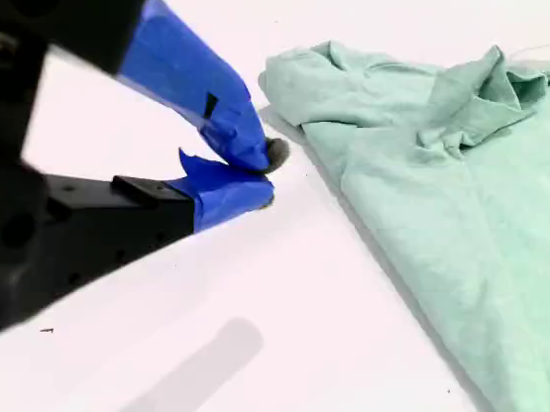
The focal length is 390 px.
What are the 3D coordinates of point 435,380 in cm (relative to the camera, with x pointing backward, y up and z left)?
(-14.0, -6.4, -5.9)

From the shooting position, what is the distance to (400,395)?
0.139 metres

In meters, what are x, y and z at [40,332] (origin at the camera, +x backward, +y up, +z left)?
(-0.194, -0.061, 0.114)

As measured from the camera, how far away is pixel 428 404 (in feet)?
0.440

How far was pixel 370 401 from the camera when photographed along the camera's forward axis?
5.46 inches

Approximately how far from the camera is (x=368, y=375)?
14.6 cm

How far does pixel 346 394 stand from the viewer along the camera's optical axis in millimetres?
143

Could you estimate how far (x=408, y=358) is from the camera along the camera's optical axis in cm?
14.9

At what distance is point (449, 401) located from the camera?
0.134 metres

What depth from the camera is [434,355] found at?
0.147 m

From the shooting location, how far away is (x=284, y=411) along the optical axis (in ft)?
0.467

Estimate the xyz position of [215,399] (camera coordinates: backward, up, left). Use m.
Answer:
(-0.151, -0.074, 0.023)
